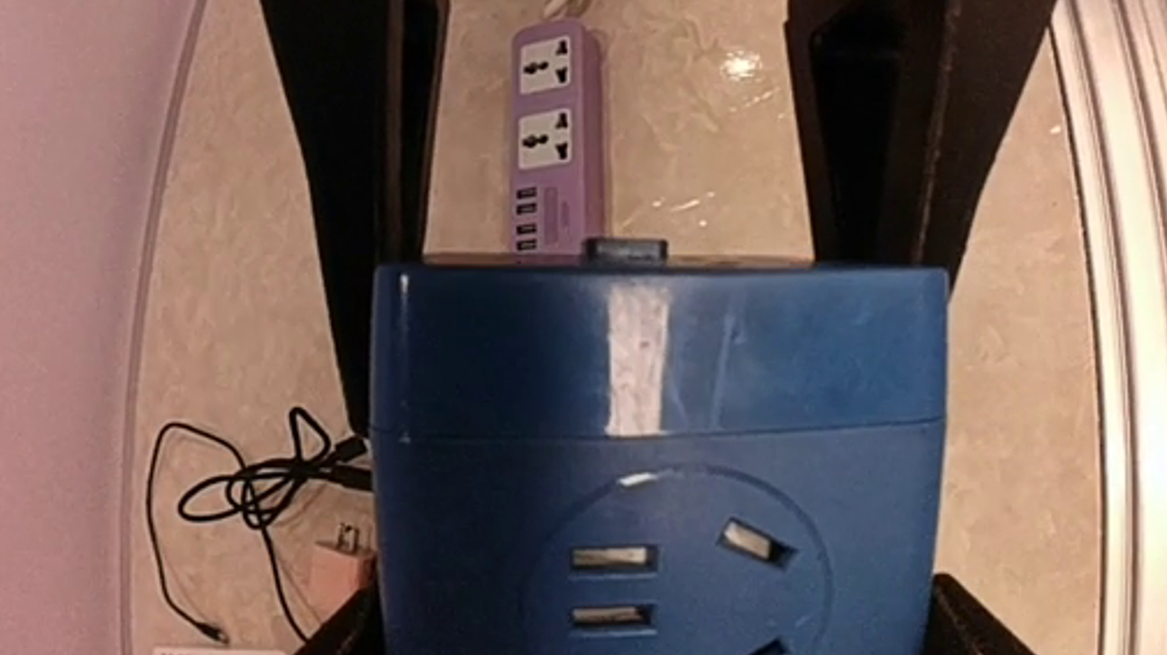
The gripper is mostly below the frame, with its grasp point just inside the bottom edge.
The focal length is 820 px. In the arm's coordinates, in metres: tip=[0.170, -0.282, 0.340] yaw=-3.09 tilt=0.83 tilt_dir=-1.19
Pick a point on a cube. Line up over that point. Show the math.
Cube: pixel (651, 519)
Going straight down, the gripper lands at: (653, 623)
Gap right in the picture ≈ 0.010 m
Gap up in the picture ≈ 0.016 m
Picture right, in the arm's axes = (cos(yaw), sin(yaw)) = (cos(-3.09), sin(-3.09)) = (-0.999, -0.052)
Picture up, in the arm's axes = (-sin(yaw), cos(yaw)) = (0.052, -0.999)
Move = gap right × picture right + gap up × picture up = 0.010 × (-0.999, -0.052) + 0.016 × (0.052, -0.999) = (-0.009, -0.017) m
Goal = tip + move = (0.170, -0.282) + (-0.009, -0.017) = (0.161, -0.299) m
Distance to move = √((-0.009)² + (-0.017)²) = 0.019 m
Lined up already (within 0.02 m)? 0.019 < 0.02, so yes
